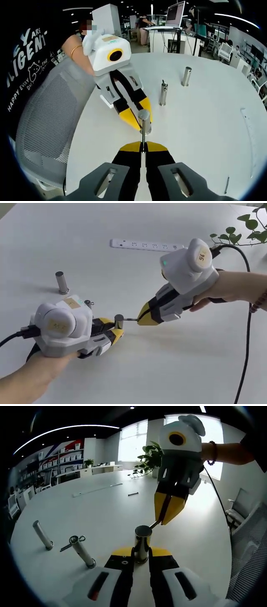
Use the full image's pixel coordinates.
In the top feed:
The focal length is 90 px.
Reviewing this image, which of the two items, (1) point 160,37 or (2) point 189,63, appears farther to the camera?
(1) point 160,37

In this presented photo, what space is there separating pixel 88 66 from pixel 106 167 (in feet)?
0.634

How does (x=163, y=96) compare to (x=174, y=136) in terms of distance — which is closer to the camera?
(x=174, y=136)

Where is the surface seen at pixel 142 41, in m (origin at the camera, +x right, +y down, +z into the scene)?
(0.143, -2.450, 2.951)

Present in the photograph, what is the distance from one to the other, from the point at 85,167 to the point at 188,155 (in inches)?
8.81

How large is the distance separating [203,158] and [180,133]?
3.30 inches

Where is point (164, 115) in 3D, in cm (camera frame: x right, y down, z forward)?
(5.9, 3.1, 20.3)

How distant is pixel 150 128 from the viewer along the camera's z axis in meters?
0.180

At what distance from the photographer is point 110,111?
0.741 ft

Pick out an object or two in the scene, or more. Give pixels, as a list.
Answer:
- cotter pin [143,140]

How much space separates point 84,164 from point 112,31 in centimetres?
416.3

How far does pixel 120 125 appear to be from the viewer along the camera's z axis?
0.649 feet

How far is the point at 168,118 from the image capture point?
19.6 cm

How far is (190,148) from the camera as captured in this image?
0.467 ft

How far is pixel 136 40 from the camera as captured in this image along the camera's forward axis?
12.816 feet

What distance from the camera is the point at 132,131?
0.185m

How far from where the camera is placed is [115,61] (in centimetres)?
13.8

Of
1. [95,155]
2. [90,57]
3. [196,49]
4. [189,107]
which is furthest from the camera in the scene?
[196,49]
